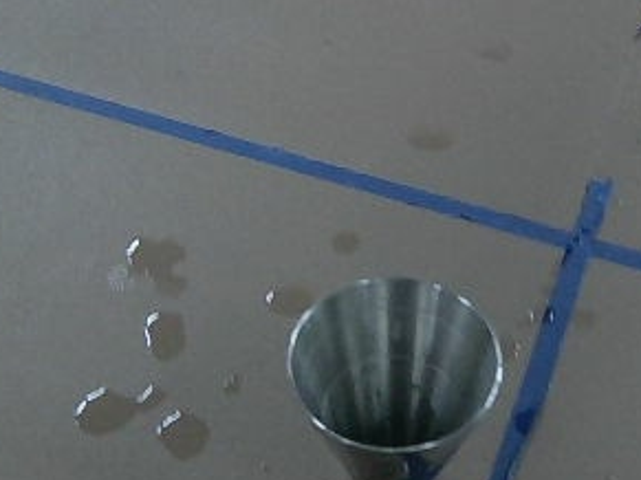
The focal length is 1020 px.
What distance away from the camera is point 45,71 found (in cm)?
48.7

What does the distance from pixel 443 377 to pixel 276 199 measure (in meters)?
0.191

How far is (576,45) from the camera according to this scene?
0.498 meters

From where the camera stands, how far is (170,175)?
43.9 centimetres

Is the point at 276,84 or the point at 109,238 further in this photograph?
the point at 276,84

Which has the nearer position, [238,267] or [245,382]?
[245,382]

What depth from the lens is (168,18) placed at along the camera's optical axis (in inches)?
20.24

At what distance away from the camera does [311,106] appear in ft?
1.535

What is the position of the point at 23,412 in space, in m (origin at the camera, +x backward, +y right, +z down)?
(-0.360, -0.100, 0.059)

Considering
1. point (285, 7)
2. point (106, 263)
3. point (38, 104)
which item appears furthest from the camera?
point (285, 7)

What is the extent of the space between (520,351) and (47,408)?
0.167 metres

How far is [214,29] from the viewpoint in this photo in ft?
1.667

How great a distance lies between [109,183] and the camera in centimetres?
43.7

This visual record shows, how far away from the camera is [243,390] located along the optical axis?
0.363 metres

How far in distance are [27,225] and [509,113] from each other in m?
0.210

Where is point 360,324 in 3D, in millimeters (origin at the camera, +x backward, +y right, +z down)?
(-250, 10, 21)

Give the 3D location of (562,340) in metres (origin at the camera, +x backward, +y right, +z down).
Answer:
(-0.374, 0.090, 0.037)

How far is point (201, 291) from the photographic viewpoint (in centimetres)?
39.5

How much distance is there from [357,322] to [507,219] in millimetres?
185

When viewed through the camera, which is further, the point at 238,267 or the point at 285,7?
the point at 285,7

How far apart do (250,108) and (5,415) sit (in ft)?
0.577

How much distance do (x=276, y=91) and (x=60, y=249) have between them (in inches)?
4.90

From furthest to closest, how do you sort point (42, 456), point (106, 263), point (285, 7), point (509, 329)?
point (285, 7) > point (106, 263) > point (509, 329) > point (42, 456)
